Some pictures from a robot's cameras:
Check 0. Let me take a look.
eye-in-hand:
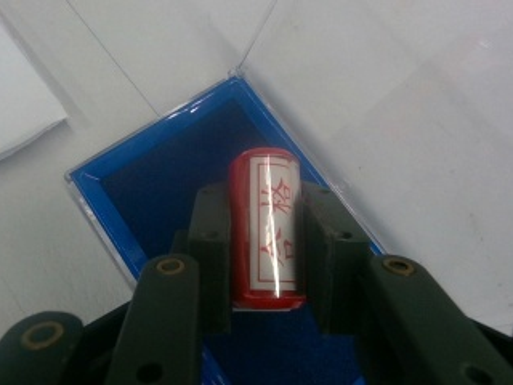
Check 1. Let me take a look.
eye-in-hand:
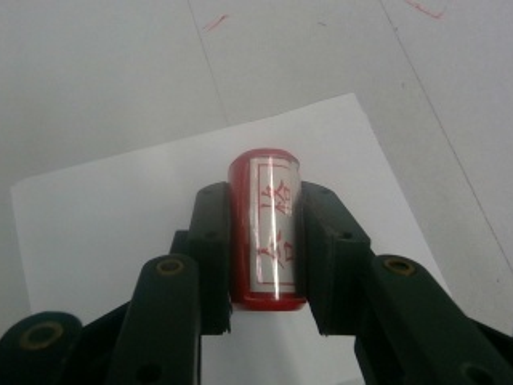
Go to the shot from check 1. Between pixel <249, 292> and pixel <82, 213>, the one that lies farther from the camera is pixel <82, 213>.
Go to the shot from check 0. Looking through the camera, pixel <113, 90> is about 16 cm away.
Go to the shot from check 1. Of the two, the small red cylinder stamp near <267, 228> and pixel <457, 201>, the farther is pixel <457, 201>.
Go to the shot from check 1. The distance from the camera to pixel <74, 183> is 13 cm.
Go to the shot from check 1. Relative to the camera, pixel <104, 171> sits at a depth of 13 cm.
